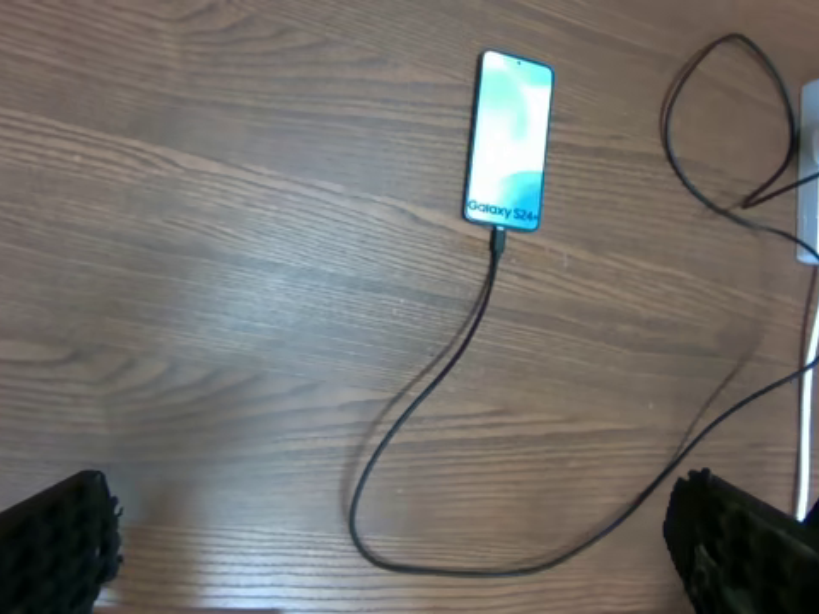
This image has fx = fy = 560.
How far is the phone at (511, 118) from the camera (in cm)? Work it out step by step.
True size ≈ 15.4 cm
Edges: (501, 225), (517, 57)
Size in pixels = √((517 - 501)² + (225 - 57)²) = 169 px
Distance = focal length · true size / size in pixels = 560 · 15.4 / 169 = 51.0 cm
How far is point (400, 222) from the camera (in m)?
0.476
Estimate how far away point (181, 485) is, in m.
0.421
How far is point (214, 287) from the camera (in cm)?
42.9
